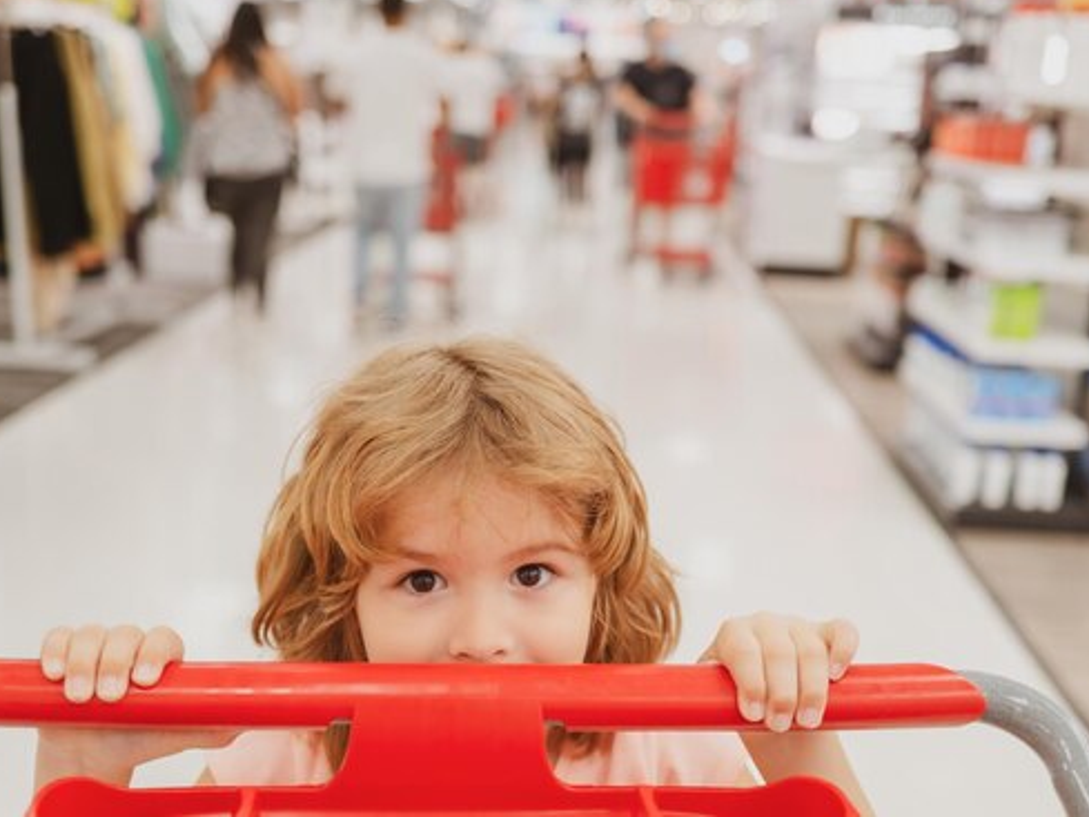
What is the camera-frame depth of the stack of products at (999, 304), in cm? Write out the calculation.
Edges: (954, 287), (1044, 296)
Actual span across the view ≈ 32.1 cm
Span in the image = sqrt((1044 - 954)^2 + (296 - 287)^2) = 90 px
Focal length ≈ 1170 px
Depth = focal length * actual span / span in the image = 1170 * 32.1 / 90 = 417.3 cm
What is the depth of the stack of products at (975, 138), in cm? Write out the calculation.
Edges: (934, 130), (1027, 145)
Actual span across the view ≈ 35.9 cm
Span in the image = sqrt((1027 - 934)^2 + (145 - 130)^2) = 94 px
Depth = focal length * actual span / span in the image = 1170 * 35.9 / 94 = 446.8 cm
